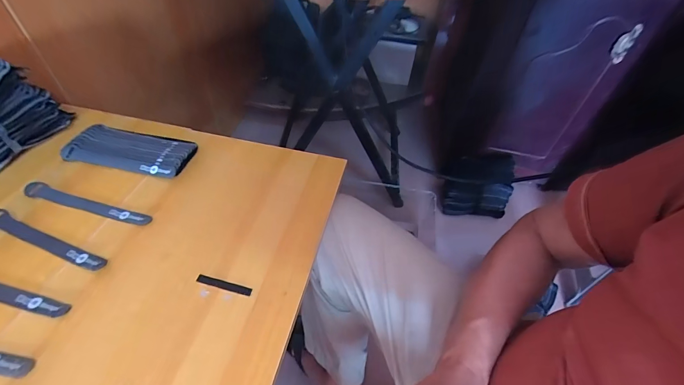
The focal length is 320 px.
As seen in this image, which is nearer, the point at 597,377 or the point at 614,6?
the point at 597,377

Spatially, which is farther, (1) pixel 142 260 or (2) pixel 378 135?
(2) pixel 378 135

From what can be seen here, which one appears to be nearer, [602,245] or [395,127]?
[602,245]

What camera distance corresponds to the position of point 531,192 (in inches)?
49.65

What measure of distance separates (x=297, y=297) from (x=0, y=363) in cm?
30.2

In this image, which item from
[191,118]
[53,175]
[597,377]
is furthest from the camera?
[191,118]

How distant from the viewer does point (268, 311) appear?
1.243ft

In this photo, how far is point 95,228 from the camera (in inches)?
17.34

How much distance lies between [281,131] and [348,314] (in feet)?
3.535

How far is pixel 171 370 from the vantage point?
335 mm

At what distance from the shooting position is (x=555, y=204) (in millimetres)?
413

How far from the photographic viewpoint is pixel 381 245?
1.652ft

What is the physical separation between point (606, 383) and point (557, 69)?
0.989 m

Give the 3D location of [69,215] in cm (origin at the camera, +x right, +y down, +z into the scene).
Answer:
(-38.2, 3.2, 45.4)

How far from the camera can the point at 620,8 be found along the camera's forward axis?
2.654ft

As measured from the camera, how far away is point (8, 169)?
1.637 feet

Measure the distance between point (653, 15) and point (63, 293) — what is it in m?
1.286

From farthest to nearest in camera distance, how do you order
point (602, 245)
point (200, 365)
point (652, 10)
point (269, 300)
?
point (652, 10) → point (269, 300) → point (200, 365) → point (602, 245)

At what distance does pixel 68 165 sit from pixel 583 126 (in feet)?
4.365

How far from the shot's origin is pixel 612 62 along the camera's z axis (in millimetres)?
884

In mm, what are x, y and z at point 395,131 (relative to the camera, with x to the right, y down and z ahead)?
(242, -276, 1457)

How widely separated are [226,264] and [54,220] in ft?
0.830

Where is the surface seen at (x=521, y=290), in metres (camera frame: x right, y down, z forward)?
(0.207, 0.113, 0.373)
